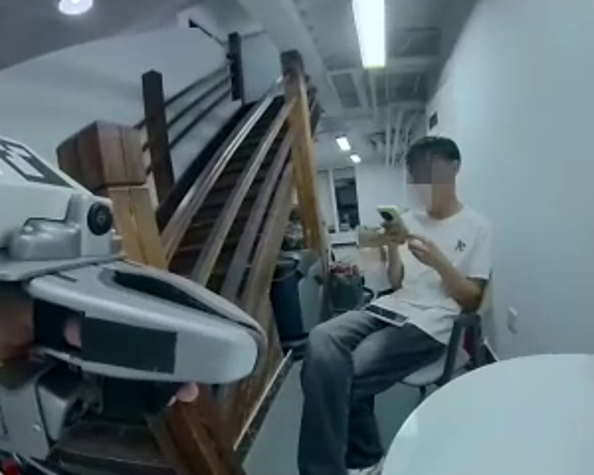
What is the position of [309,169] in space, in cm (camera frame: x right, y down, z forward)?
(10.2, -59.3, 272.9)

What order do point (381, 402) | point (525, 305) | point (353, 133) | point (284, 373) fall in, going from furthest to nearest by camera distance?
point (353, 133), point (284, 373), point (381, 402), point (525, 305)

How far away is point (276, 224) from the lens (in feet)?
7.164

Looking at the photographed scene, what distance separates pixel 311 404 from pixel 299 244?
205.8cm

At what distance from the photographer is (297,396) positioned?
1609mm

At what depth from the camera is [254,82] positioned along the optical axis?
4842mm

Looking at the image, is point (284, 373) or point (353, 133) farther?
point (353, 133)

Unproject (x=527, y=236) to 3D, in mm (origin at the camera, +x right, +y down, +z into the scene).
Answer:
(960, -69, 1070)

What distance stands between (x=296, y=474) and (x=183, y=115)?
148.65 inches

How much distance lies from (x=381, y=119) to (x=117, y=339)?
4.778m

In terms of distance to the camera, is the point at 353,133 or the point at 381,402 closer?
the point at 381,402

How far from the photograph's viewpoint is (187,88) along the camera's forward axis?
3732mm

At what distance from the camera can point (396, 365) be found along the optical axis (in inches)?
34.36

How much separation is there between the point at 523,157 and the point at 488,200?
49.9 centimetres

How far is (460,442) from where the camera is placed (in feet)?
0.756

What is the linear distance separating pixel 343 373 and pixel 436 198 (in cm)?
73.3

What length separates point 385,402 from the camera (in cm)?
134.9

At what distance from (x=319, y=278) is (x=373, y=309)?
131.9 centimetres

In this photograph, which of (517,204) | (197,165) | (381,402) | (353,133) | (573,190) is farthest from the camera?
(353,133)

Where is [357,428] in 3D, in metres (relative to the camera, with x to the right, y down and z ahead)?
(0.189, 0.650, 0.873)

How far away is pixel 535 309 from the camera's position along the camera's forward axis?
37.92 inches

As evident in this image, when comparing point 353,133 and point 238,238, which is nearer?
point 238,238

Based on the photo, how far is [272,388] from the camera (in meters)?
1.623
